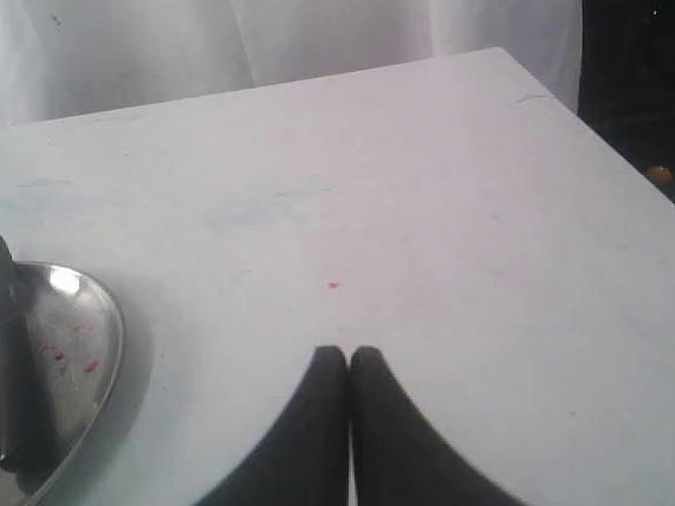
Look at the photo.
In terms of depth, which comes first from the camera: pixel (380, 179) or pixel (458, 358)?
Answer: Pixel (458, 358)
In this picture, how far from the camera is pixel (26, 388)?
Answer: About 333 mm
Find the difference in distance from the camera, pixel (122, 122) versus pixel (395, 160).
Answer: About 135 mm
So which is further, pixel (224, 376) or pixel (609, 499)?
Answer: Pixel (224, 376)
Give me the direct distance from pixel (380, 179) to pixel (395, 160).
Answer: About 35 mm
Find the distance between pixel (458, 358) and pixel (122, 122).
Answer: About 502 mm
